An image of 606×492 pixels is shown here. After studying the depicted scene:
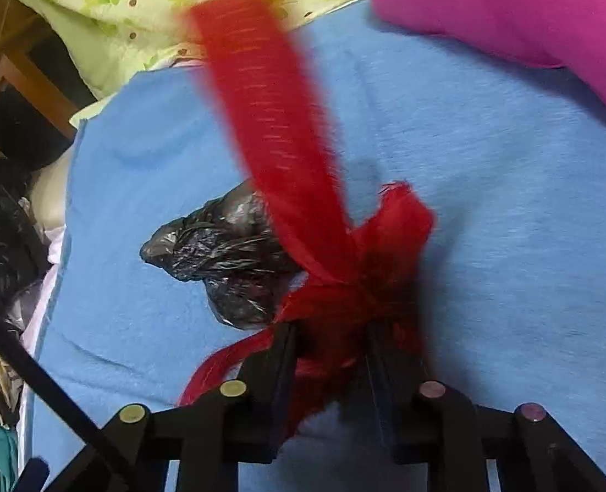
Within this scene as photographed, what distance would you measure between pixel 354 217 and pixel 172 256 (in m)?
0.10

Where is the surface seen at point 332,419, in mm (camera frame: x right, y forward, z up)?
(12, 135, -76)

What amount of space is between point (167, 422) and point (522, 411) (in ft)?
0.29

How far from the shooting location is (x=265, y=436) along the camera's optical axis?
0.229 ft

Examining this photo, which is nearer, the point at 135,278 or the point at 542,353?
the point at 542,353

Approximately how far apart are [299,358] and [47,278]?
618mm

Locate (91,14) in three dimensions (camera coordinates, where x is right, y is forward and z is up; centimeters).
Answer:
(-49.8, 51.8, 51.6)

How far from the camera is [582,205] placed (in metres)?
0.12

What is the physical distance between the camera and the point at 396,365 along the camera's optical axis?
90 mm

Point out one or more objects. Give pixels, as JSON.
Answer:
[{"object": "red mesh scrap", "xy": [366, 270]}]

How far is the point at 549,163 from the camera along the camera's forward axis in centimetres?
13.6

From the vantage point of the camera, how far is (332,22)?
1.255 feet

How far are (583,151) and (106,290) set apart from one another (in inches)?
16.45

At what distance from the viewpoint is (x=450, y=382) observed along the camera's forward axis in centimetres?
11.7

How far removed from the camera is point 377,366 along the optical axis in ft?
0.30

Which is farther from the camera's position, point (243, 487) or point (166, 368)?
point (166, 368)

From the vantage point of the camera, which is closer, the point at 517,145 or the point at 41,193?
the point at 517,145

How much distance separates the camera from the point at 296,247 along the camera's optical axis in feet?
0.38
